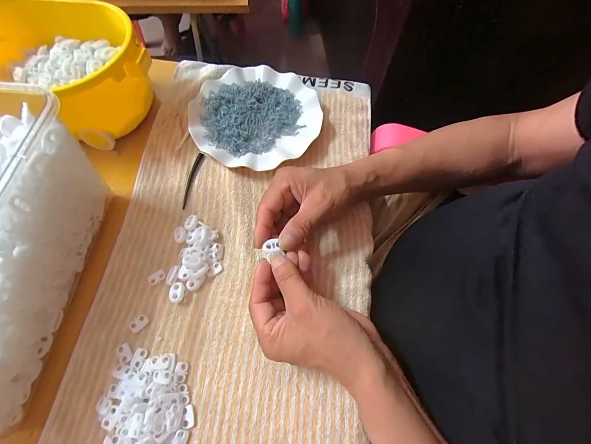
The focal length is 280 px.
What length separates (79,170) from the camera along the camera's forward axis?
288 millimetres

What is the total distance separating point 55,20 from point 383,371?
0.575 m

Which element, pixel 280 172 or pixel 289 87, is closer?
pixel 280 172

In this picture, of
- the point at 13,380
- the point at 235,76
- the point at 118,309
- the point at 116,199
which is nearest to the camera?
the point at 13,380

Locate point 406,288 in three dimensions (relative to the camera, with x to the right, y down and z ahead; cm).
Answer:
(13.8, 8.2, 34.2)

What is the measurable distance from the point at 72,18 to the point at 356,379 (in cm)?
55.3

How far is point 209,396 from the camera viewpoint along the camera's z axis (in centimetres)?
26.9

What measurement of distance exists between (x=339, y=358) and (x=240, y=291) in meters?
0.137

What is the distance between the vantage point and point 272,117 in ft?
1.320

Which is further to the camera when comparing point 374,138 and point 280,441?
point 374,138

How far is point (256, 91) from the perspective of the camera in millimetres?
414

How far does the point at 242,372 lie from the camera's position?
0.911 feet

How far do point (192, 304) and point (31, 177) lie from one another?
18.0 cm

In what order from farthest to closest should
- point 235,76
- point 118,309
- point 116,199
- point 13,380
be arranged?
1. point 235,76
2. point 116,199
3. point 118,309
4. point 13,380

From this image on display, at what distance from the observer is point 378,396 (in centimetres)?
20.9

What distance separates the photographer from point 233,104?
1.311ft

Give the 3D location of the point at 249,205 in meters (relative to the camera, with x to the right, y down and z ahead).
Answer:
(-0.059, -0.021, 0.352)

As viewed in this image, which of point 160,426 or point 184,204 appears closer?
point 160,426

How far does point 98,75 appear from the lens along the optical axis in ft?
0.985

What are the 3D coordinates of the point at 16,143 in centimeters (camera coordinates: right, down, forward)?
(-23.5, -6.6, 23.2)

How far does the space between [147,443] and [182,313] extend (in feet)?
0.365

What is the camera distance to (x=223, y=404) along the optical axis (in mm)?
266
